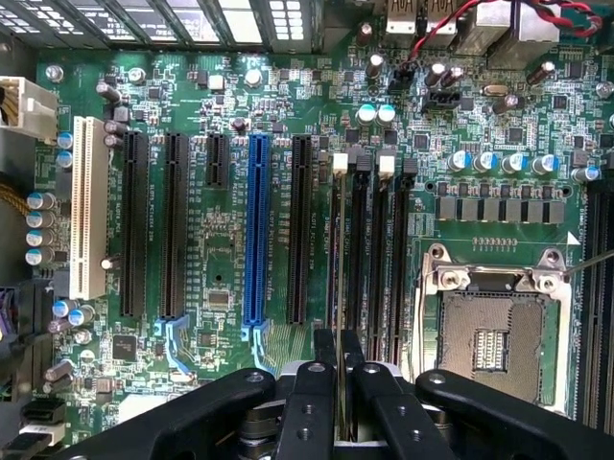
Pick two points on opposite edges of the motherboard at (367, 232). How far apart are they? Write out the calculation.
True size ~ 26.6 cm
Edge pixels: (51, 247), (585, 223)
Apparent size = sqrt((585 - 51)**2 + (247 - 223)**2) = 535 px
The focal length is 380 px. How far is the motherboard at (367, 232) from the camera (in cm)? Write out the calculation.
Depth = focal length * true size / apparent size = 380 * 26.6 / 535 = 18.9 cm
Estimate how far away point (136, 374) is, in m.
0.191
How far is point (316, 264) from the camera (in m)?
0.187
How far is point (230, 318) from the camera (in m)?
0.189
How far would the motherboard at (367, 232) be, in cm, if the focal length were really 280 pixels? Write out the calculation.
Depth = focal length * true size / apparent size = 280 * 26.6 / 535 = 13.9 cm
